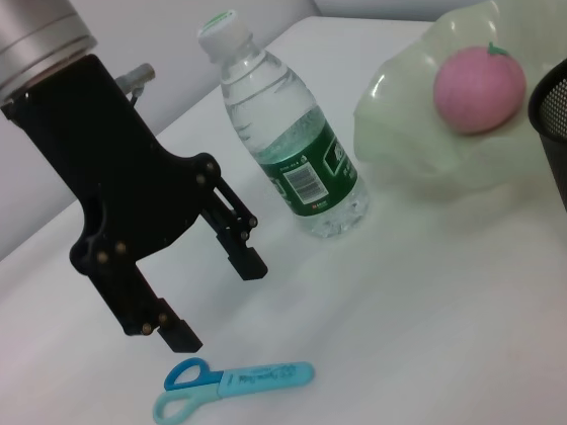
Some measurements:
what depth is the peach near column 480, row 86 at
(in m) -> 0.432 m, roughly.
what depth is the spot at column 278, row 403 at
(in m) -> 0.377 m, roughly.
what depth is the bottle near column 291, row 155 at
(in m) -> 0.423 m, roughly.
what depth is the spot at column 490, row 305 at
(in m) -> 0.346 m, roughly.
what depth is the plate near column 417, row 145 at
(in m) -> 0.479 m, roughly.
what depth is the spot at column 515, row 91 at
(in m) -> 0.438 m, roughly.
